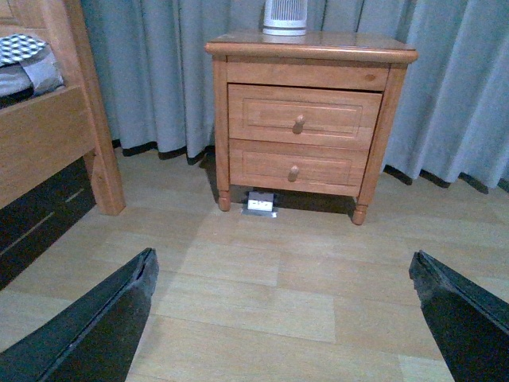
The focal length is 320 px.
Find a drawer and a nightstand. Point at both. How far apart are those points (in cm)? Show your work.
Drawer: at (332, 118), depth ≈ 77.3 cm
Nightstand: at (306, 103), depth ≈ 76.6 cm
Difference across the image ≈ 7.4 cm
Depth difference = 77.3 − 76.6 = 0.7 cm
Straight-line distance = √(difference across the image² + depth difference²) = √(7.4² + 0.7²) = 7.4 cm
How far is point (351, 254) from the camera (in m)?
0.841
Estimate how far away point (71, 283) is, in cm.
72.2
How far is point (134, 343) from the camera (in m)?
0.088
